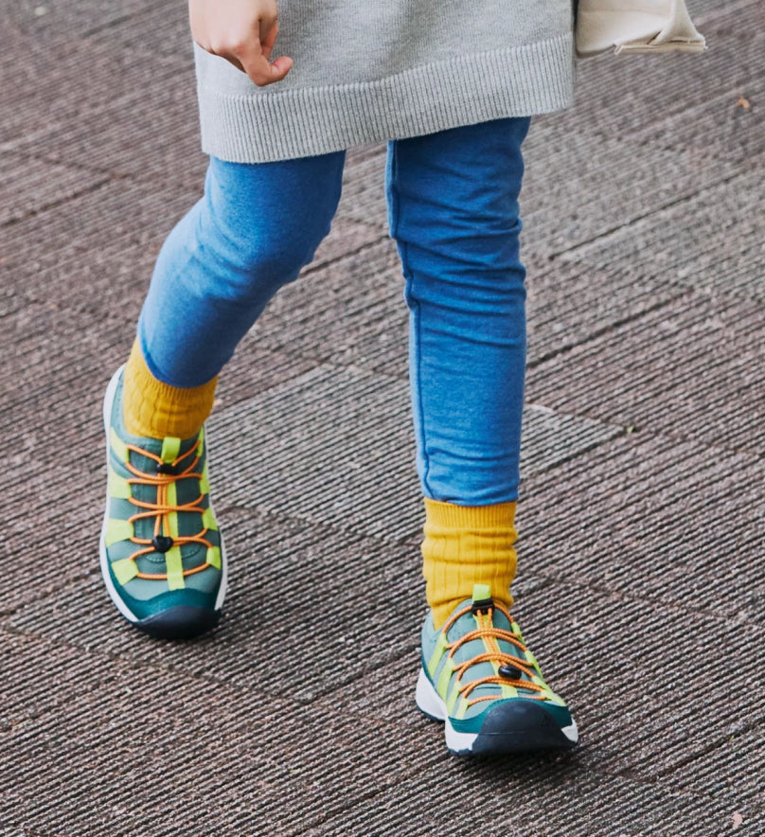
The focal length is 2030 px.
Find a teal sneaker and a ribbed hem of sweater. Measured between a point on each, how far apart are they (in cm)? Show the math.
Teal sneaker: pixel (159, 530), depth ≈ 151.3 cm
Ribbed hem of sweater: pixel (388, 105), depth ≈ 128.9 cm
Difference across the image ≈ 33.0 cm
Depth difference = 151.3 - 128.9 = 22.4 cm
Total distance = √(difference across the image² + depth difference²) = √(33.0² + 22.4²) = 39.9 cm
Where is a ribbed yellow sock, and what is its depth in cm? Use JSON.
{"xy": [467, 553], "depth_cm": 139.3}
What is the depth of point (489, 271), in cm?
135.2
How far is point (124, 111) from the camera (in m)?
2.21
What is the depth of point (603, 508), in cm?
159.9
